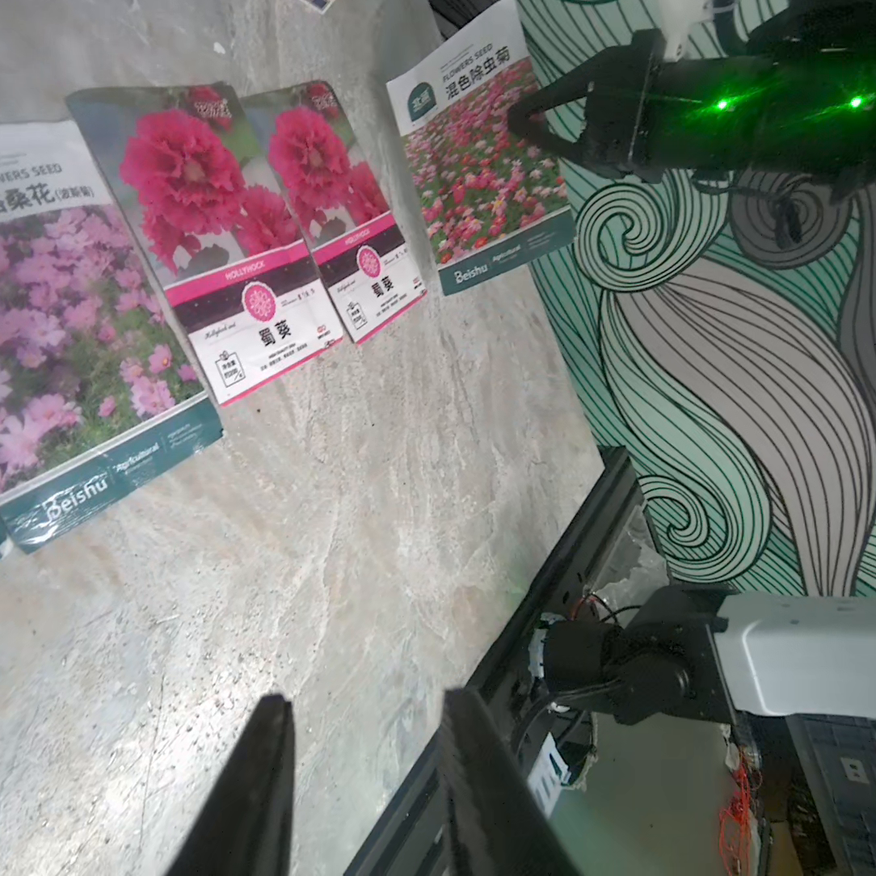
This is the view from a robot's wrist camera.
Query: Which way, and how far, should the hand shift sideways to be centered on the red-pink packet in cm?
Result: 9.2 cm to the right
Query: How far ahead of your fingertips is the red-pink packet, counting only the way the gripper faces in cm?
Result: Around 39.9 cm
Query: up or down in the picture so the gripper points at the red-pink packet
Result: Up
